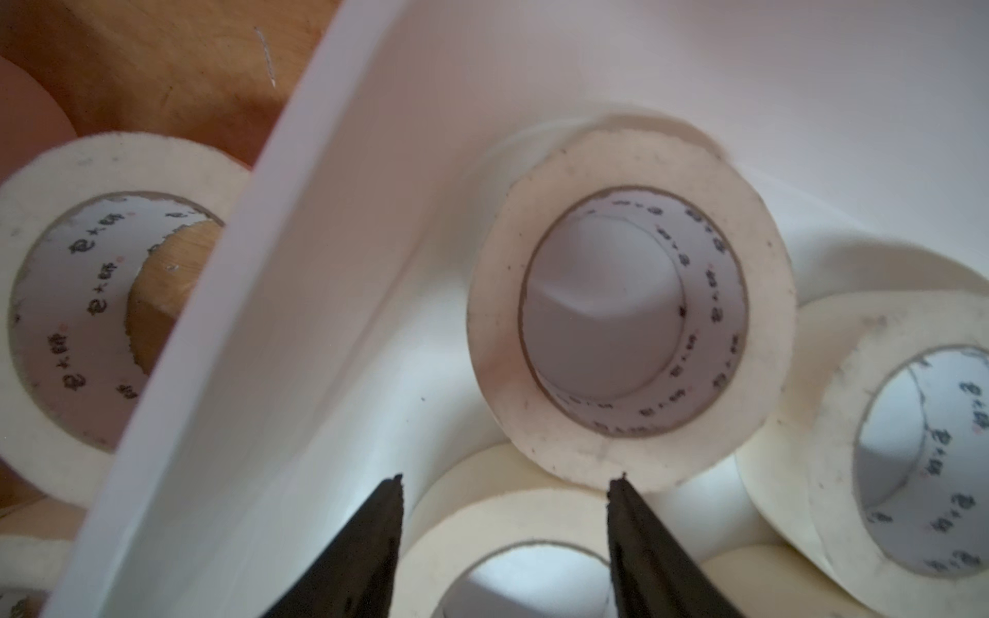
* **the art tape roll at pixel (630, 361) grip opening:** 4 in
